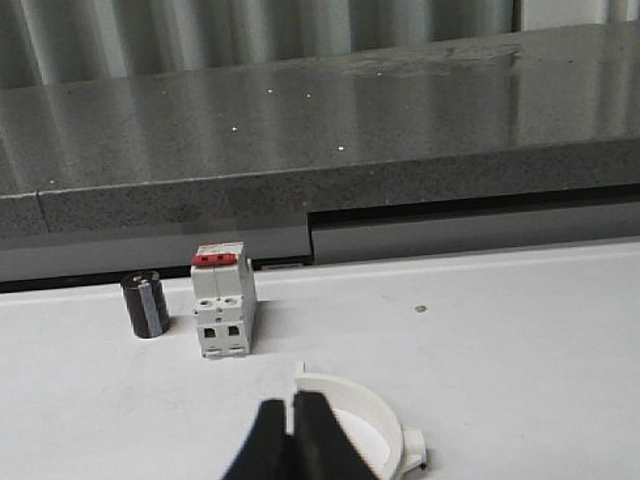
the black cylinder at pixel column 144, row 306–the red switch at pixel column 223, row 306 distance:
7.7 cm.
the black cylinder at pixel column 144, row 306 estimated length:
5.3 cm.
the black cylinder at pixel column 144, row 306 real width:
3.0 cm.
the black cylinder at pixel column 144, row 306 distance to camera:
49.9 cm.
